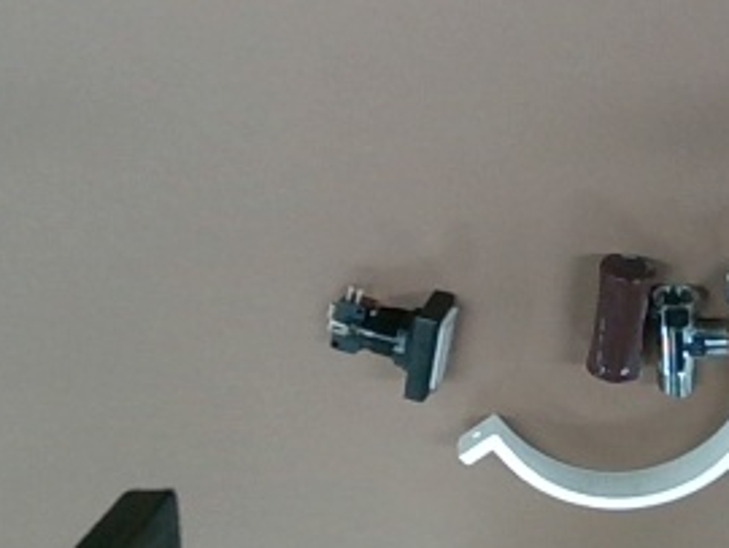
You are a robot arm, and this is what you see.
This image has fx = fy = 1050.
What's the distance to pixel column 390, row 444 from the camera position? Measure in inches. Round it. 24 inches
How far away from the viewer does pixel column 309, row 489 sit? Measure in inches. Round it. 25 inches
From where the camera stands, is pixel column 90, row 300 or pixel column 581, row 79 closer? pixel column 581, row 79
Depth-wise, pixel column 660, row 28 or pixel column 579, row 357: which comes first? pixel column 660, row 28
Does pixel column 274, row 68 lie beyond 50 inches of the camera? Return a boolean. false
What distance separates pixel column 390, row 444 from pixel column 581, row 79? Measure in inches. Round it. 9 inches
